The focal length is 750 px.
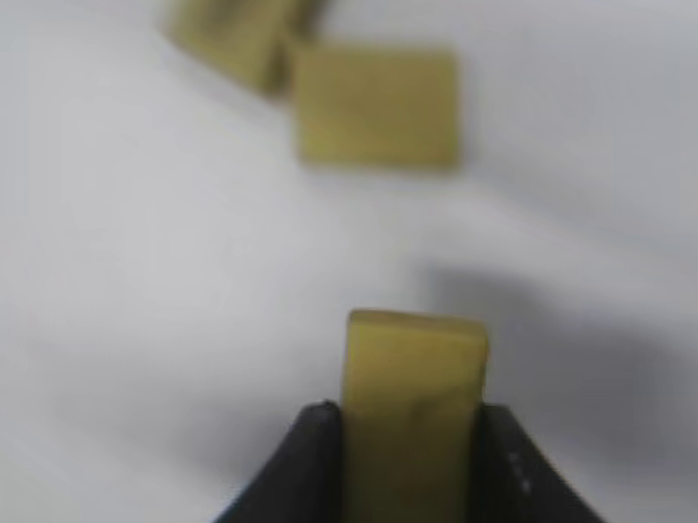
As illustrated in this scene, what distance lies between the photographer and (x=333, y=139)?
0.514 ft

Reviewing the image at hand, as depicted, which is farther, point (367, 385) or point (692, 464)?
point (692, 464)

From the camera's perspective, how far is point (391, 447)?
11.3 centimetres

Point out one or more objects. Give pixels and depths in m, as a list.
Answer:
- white desk (692, 152): 0.159 m
- small yellowish eraser (417, 382): 0.112 m

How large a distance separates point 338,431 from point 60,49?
0.114 m

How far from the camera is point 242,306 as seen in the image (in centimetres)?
17.2

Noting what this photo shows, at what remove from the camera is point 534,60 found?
0.161 metres

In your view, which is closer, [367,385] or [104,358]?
[367,385]

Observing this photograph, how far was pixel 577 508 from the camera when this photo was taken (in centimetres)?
8.6

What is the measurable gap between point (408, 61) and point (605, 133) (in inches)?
1.81

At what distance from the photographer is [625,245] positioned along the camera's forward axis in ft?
0.532

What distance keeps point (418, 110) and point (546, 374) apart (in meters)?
0.065

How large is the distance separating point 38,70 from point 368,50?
0.245 feet

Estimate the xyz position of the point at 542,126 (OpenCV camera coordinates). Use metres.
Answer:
(0.042, -0.030, 0.162)

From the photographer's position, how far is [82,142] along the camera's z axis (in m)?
0.172

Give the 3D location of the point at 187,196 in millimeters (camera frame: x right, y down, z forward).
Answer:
(-36, -15, 171)

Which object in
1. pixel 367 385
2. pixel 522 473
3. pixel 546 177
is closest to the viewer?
pixel 522 473

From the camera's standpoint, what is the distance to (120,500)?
17.7 cm
